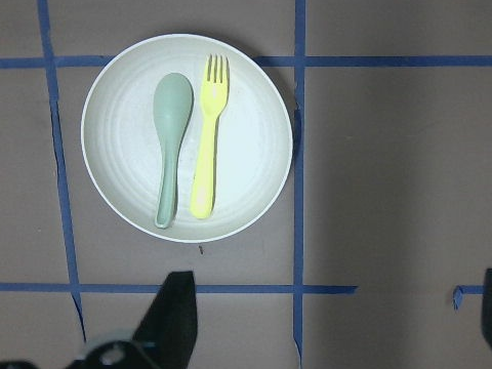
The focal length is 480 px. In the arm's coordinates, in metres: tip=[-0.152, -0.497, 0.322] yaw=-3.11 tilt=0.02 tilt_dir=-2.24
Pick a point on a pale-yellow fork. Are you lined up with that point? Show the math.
Pale-yellow fork: at (206, 144)
Spot straight below the gripper: (318, 144)
Offset right in the image ≈ -0.108 m
Offset up in the image ≈ 0.003 m
Image right, in the arm's axes = (cos(yaw), sin(yaw)) = (cos(-3.11), sin(-3.11)) = (-1.000, -0.032)
Image up, in the arm's axes = (-sin(yaw), cos(yaw)) = (0.032, -1.000)
Move = offset right × image right + offset up × image up = -0.108 × (-1.000, -0.032) + 0.003 × (0.032, -1.000) = (0.108, 0.000) m
Goal = tip + move = (-0.152, -0.497) + (0.108, 0.000) = (-0.044, -0.497) m
Distance to move = √(0.108² + 0.000²) = 0.108 m
Lined up (within 0.02 m)? 0.108 ≥ 0.02, so no
